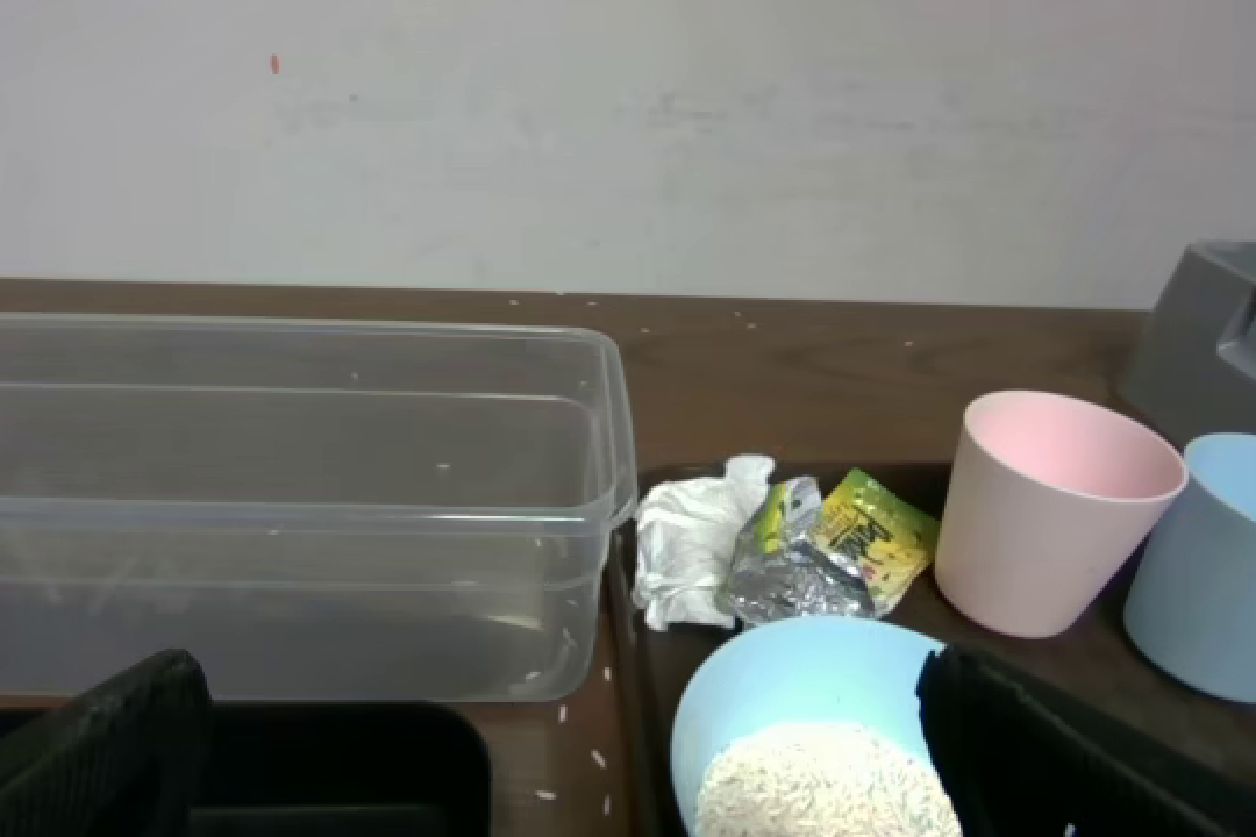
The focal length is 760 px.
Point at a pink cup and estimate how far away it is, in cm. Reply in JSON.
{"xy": [1010, 549], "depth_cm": 28.8}
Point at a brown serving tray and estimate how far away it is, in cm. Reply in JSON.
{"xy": [1243, 740], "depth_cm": 27.5}
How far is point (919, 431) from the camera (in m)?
0.455
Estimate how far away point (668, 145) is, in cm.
55.6
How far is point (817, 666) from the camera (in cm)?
25.4
